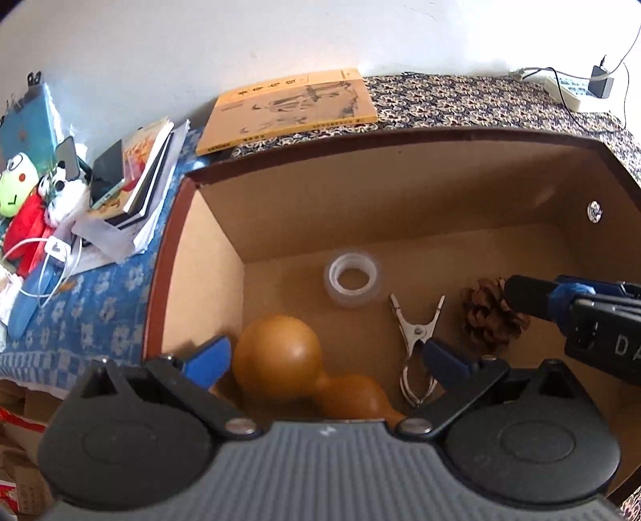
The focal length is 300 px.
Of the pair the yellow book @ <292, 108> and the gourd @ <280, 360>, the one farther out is the yellow book.
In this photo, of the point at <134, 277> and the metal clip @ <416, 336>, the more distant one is the point at <134, 277>.
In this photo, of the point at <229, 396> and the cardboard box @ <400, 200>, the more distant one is the cardboard box @ <400, 200>.
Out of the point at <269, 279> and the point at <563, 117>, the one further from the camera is the point at <563, 117>.
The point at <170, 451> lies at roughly 0.047 m from the camera.
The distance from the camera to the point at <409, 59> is 0.413 m.
